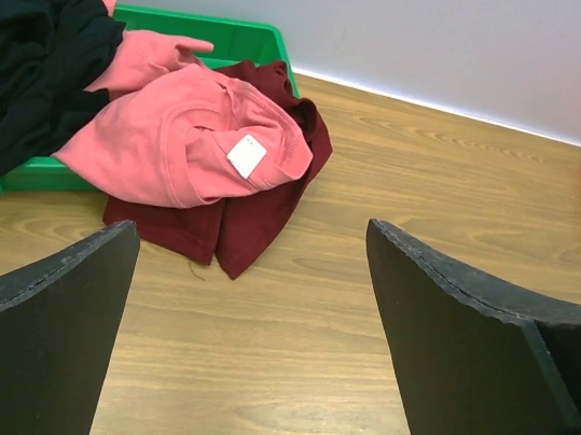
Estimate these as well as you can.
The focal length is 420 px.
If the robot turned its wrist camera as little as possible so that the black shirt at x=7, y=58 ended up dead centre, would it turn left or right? left
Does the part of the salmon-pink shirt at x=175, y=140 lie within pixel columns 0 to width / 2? yes
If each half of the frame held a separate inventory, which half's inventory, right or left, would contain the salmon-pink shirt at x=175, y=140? left
